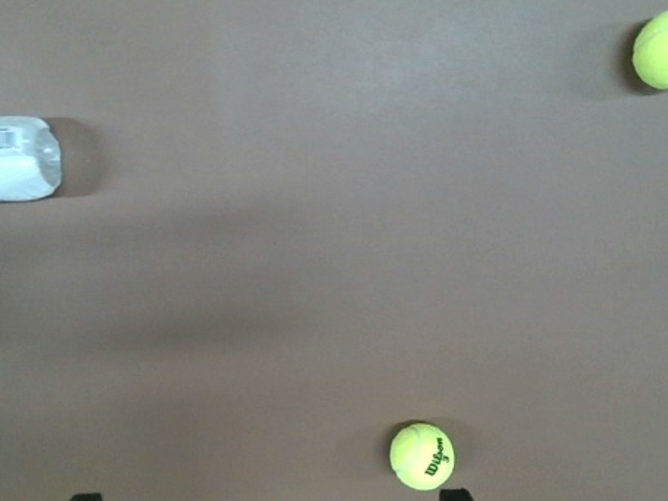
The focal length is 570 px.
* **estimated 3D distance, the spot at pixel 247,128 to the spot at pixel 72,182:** 183 mm
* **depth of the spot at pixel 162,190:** 563 mm
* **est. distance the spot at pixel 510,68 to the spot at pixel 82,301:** 485 mm
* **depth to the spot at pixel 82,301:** 585 mm
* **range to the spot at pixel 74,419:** 614 mm
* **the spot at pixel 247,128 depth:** 553 mm
